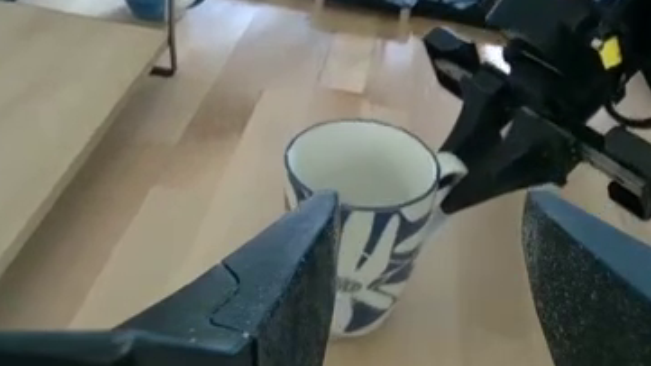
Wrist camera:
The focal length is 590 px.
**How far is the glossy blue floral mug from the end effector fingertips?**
24.4 cm.

